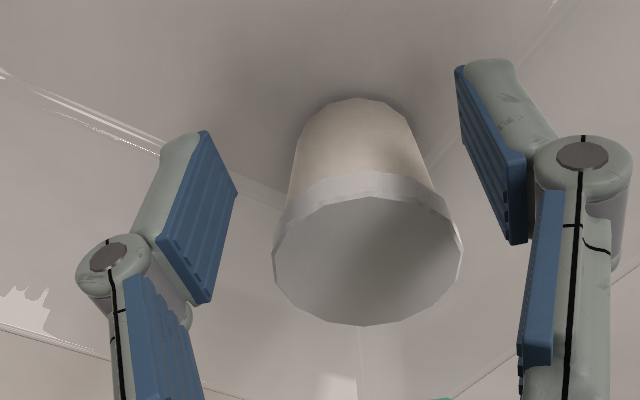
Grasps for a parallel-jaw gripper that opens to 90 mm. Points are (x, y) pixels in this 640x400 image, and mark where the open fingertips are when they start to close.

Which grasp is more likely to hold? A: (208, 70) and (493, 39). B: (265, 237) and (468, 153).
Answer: B

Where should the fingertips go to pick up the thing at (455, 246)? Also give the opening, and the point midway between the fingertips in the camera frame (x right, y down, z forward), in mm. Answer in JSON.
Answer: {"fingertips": [[246, 209], [478, 188]], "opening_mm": 75, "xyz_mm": [13, 0, 162]}

